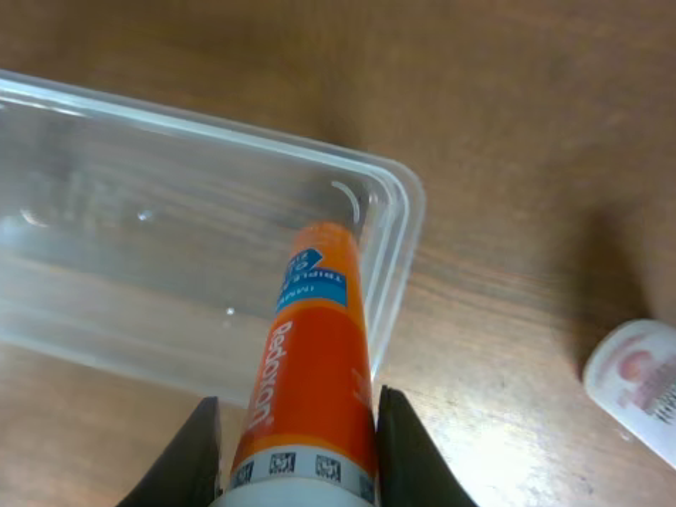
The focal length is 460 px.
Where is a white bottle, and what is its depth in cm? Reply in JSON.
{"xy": [656, 375], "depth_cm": 25.3}
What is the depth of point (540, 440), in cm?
32.4
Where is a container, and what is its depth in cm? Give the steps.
Pixel: (70, 219)
Edge pixels: (69, 358), (129, 99)
Size in pixels = √((129 − 69)² + (358 − 99)²) = 266 px
Real size ≈ 19.9 cm
Distance = focal length × real size ÷ size in pixels = 460 × 19.9 ÷ 266 = 34.4 cm
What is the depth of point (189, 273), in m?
0.331
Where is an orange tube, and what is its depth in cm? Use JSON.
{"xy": [307, 439], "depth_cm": 8.2}
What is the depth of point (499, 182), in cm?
29.7
